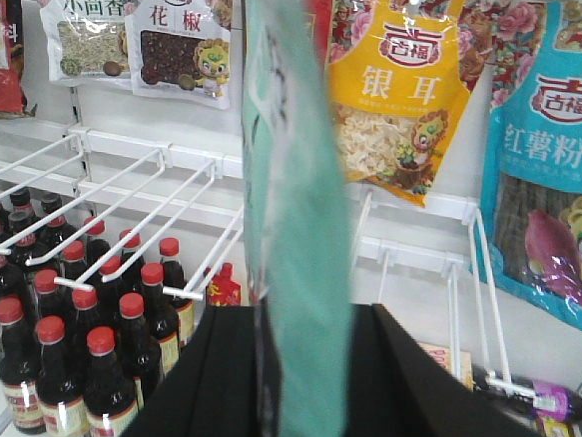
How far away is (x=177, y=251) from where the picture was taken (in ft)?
2.588

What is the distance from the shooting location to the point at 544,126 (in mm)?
539

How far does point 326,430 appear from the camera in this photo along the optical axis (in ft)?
0.257

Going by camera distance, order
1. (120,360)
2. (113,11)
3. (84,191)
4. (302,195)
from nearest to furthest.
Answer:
(302,195)
(113,11)
(120,360)
(84,191)

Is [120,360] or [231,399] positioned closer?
[231,399]

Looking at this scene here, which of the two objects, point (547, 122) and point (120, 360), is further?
point (120, 360)

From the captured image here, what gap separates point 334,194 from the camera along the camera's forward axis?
66mm

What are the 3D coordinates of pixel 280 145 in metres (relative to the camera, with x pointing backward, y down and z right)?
(-0.076, -0.011, -0.002)

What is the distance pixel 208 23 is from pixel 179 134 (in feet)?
0.662

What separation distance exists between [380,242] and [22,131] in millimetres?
595

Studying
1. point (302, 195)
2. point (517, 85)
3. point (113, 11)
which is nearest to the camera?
point (302, 195)

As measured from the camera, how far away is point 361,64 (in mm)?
550

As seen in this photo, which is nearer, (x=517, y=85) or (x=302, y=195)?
(x=302, y=195)

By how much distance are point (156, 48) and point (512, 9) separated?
0.425 meters

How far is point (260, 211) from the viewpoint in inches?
3.26

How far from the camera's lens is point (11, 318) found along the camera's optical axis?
0.642 m

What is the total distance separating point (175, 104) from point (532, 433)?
71.7 cm

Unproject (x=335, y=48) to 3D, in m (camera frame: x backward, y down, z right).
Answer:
(-0.546, -0.189, 0.050)

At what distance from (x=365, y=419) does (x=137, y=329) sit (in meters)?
0.646

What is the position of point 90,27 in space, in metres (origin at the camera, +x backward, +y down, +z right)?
(-0.632, -0.245, -0.257)

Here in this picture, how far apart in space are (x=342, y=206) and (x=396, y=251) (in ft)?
2.262

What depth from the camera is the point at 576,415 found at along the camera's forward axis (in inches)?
31.26

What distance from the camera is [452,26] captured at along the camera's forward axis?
53.7 cm
